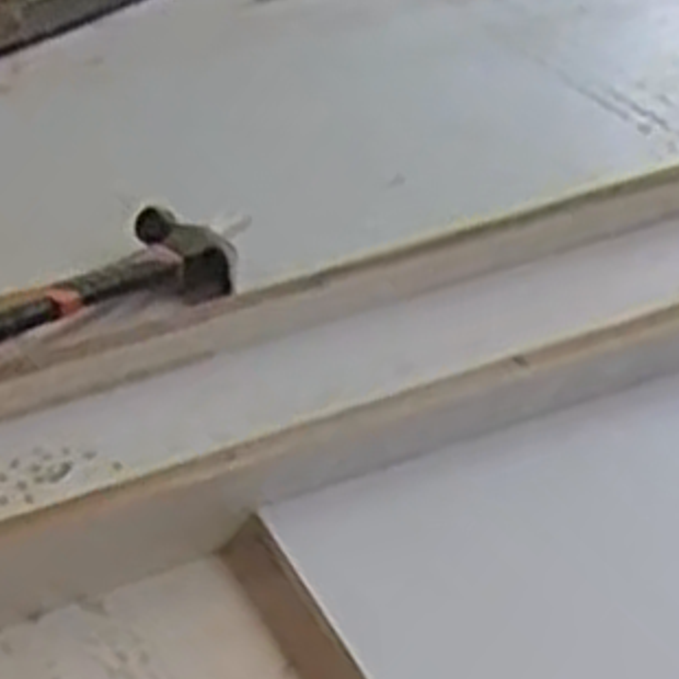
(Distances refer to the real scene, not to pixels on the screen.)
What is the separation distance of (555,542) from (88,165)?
1.913 ft

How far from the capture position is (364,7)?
1308mm

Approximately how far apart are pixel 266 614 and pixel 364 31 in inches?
25.96

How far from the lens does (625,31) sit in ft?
4.188

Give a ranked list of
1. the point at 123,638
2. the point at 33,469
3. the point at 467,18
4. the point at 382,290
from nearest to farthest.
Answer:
1. the point at 123,638
2. the point at 33,469
3. the point at 382,290
4. the point at 467,18

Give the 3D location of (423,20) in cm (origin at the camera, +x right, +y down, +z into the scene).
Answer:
(6.4, -24.3, 127.6)

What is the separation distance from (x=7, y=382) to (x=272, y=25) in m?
0.534

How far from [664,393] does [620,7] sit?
56.8 cm

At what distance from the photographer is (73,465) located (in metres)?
0.808

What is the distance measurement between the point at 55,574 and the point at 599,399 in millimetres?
276

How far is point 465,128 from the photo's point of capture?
4.146 feet

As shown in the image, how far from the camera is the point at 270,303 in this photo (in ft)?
2.921

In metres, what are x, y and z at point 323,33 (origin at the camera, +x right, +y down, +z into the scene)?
(-0.013, -0.236, 1.289)

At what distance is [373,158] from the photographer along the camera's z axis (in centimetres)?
124.9

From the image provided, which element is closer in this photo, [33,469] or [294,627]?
[294,627]

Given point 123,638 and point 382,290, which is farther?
point 382,290

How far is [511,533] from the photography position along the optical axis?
0.764 meters

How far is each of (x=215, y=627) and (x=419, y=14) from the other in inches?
26.86

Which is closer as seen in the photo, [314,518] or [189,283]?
[314,518]

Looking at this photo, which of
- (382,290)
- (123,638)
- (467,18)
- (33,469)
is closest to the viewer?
(123,638)

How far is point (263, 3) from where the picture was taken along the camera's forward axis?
1349mm

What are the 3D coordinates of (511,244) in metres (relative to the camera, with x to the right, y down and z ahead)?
(0.095, -0.053, 0.918)

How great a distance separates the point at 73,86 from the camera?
4.171 ft
